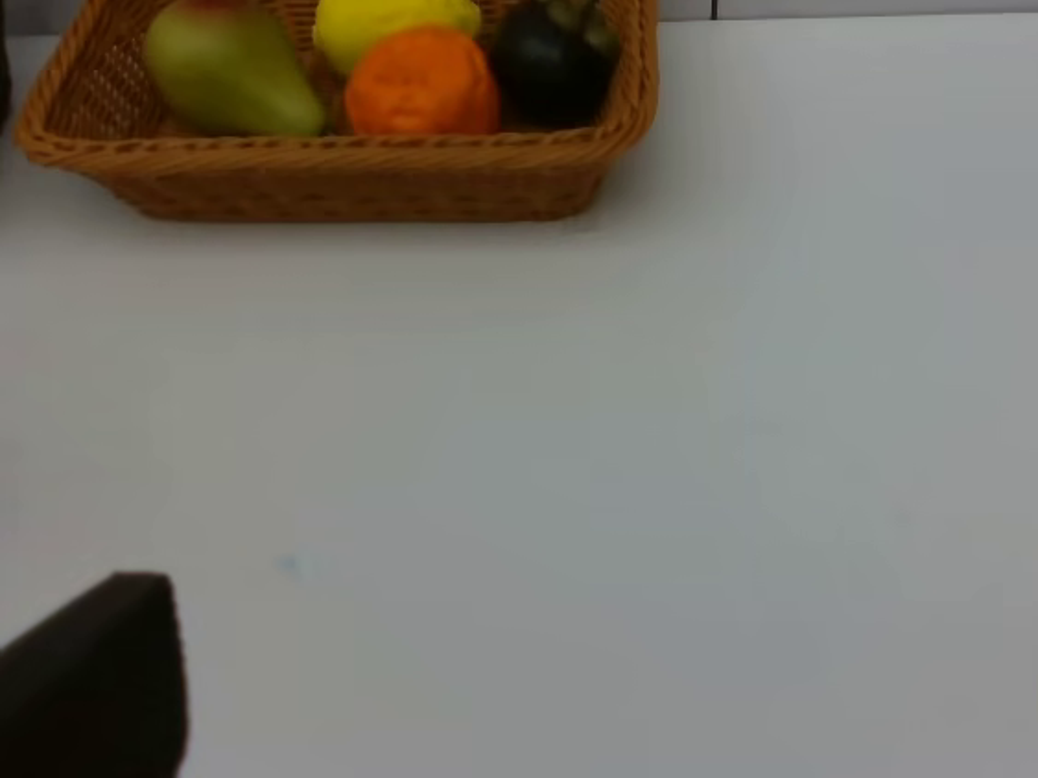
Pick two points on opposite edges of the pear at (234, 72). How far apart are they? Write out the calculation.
True size ≈ 6.8 cm
Edges: (170, 105), (292, 44)
Size in pixels = √((292 - 170)² + (105 - 44)²) = 136 px
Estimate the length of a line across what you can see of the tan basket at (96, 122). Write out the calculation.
True size ≈ 29.2 cm
Edges: (36, 84), (657, 72)
Size in pixels = √((657 - 36)² + (84 - 72)²) = 621 px
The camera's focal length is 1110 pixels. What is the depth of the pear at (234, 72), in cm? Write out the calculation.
Distance from the camera = focal length × true size / size in pixels = 1110 × 6.8 / 136 = 55.5 cm
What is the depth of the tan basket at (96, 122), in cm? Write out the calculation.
Distance from the camera = focal length × true size / size in pixels = 1110 × 29.2 / 621 = 52.2 cm
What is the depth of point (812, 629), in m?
0.39
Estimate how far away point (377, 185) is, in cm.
51.6
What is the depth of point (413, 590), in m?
0.41
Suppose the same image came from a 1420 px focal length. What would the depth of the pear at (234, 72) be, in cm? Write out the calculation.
Distance from the camera = focal length × true size / size in pixels = 1420 × 6.8 / 136 = 71.0 cm
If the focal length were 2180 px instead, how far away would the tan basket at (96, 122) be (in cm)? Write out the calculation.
Distance from the camera = focal length × true size / size in pixels = 2180 × 29.2 / 621 = 102.5 cm
